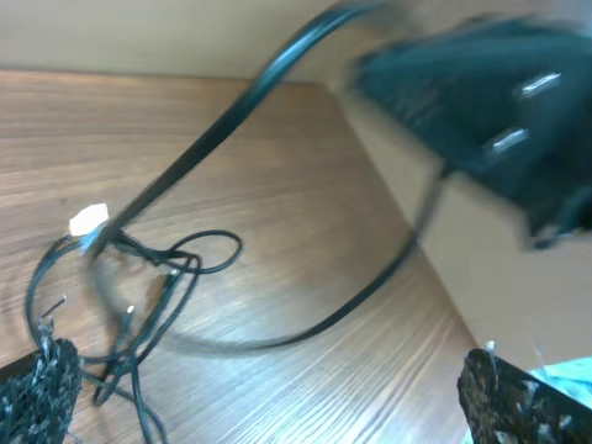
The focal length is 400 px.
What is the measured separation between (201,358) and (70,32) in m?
0.425

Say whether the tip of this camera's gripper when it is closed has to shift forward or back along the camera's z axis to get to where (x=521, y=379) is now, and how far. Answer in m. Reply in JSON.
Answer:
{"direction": "back", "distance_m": 0.017}

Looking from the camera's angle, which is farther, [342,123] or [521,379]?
[342,123]

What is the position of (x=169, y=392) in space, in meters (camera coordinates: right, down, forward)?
(-0.138, 0.186, 0.426)

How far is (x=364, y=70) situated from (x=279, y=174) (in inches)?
23.01

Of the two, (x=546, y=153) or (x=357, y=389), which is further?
(x=357, y=389)

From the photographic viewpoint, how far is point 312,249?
2.260ft

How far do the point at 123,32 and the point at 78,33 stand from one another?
5.8 cm

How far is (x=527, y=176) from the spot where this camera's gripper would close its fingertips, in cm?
12.6

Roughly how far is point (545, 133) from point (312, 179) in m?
0.634

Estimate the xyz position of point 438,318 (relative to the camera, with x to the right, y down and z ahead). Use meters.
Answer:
(0.301, 0.205, 0.862)

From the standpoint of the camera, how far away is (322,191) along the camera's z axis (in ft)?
2.577

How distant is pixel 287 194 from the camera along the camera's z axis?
71.2 cm

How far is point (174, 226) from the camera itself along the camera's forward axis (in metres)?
0.524

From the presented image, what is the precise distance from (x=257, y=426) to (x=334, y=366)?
0.549 feet

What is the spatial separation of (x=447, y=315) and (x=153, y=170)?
0.691m

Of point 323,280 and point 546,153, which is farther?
point 323,280

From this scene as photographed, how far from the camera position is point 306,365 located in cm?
57.0

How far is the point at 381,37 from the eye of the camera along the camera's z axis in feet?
2.945

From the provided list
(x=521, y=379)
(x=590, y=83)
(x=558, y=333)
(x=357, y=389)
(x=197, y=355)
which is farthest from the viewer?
(x=558, y=333)

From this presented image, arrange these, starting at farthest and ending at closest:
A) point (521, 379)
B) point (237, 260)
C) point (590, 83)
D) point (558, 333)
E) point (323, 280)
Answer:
1. point (558, 333)
2. point (323, 280)
3. point (237, 260)
4. point (590, 83)
5. point (521, 379)

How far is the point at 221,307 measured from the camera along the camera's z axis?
0.516 meters

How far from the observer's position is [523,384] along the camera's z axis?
77 millimetres

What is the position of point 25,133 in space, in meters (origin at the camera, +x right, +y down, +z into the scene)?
(-0.312, -0.102, 0.442)

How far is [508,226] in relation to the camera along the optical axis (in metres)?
0.840

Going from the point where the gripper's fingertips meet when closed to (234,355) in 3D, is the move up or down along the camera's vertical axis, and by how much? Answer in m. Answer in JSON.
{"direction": "down", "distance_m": 0.135}

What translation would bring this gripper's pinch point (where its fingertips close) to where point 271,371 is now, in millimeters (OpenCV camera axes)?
(-27, 164, 431)
